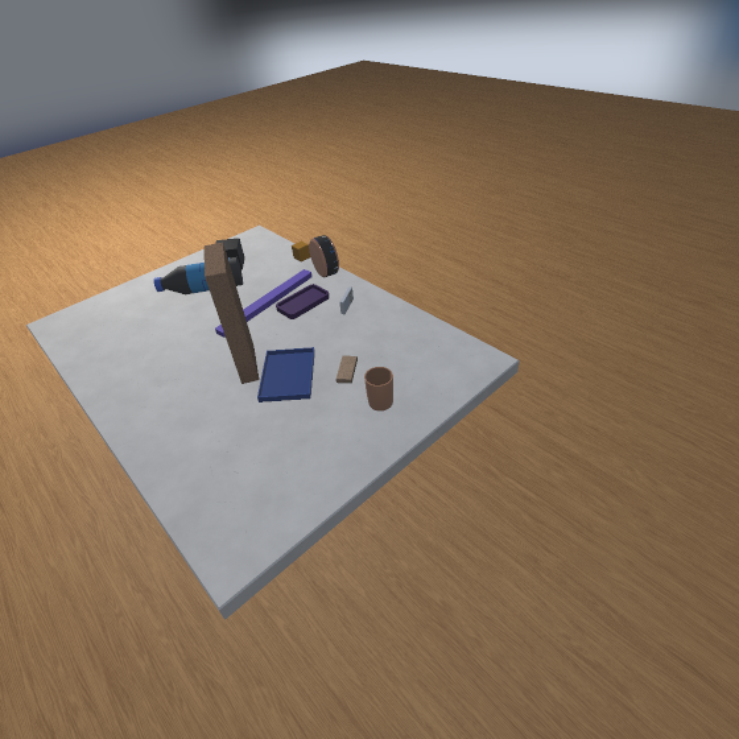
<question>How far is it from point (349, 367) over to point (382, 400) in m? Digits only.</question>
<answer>0.111</answer>
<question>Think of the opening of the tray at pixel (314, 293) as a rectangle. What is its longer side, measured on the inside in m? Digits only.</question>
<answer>0.094</answer>
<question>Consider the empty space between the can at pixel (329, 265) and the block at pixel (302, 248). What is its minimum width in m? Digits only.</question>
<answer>0.040</answer>
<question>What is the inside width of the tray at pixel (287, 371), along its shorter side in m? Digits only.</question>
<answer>0.081</answer>
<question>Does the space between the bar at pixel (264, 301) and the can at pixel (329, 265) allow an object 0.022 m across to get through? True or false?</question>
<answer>false</answer>
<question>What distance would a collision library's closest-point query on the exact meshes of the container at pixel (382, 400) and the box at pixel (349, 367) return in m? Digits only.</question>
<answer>0.045</answer>
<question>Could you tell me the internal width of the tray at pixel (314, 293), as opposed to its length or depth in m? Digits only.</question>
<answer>0.049</answer>
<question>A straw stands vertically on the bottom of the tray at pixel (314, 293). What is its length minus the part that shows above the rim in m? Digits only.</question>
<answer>0.008</answer>
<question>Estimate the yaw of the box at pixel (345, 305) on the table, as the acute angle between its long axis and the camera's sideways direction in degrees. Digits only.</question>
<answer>73</answer>
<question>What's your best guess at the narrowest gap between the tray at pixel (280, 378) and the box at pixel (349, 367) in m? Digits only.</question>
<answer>0.041</answer>
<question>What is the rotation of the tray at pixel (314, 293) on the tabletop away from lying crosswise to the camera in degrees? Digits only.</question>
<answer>45</answer>
